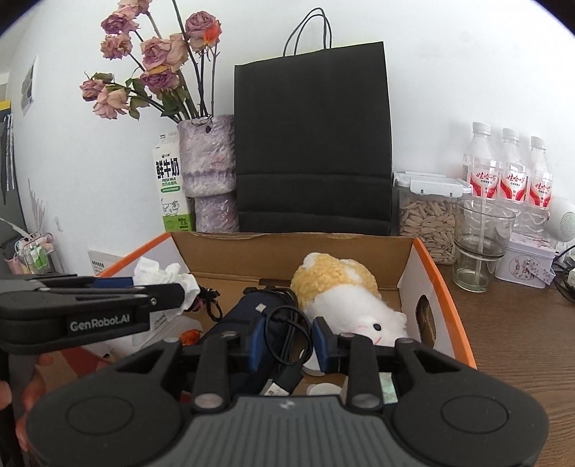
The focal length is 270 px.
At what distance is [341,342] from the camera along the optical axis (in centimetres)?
9.8

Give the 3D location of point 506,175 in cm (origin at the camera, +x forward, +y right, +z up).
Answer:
(31.1, 35.5, 13.8)

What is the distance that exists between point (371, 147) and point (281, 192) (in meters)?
0.16

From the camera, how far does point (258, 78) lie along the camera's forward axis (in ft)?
1.17

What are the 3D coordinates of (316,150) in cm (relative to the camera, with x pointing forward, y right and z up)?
(36.9, 4.2, 16.0)

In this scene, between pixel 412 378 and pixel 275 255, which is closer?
pixel 412 378

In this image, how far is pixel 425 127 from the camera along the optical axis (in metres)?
0.38

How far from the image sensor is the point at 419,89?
13.91 inches

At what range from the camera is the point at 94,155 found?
0.74m

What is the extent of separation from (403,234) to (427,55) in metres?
0.33

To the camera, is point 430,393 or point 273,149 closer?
point 430,393

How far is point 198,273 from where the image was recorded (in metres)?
0.37

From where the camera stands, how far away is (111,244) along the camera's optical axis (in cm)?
89.4

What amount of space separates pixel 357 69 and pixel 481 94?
0.24 meters

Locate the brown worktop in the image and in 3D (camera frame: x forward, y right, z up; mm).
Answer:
(514, 323), at (222, 264, -74)

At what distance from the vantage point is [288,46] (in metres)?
0.39

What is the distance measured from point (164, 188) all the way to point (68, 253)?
46.83 inches

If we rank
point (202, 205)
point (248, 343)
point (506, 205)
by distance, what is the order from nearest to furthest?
point (248, 343), point (506, 205), point (202, 205)
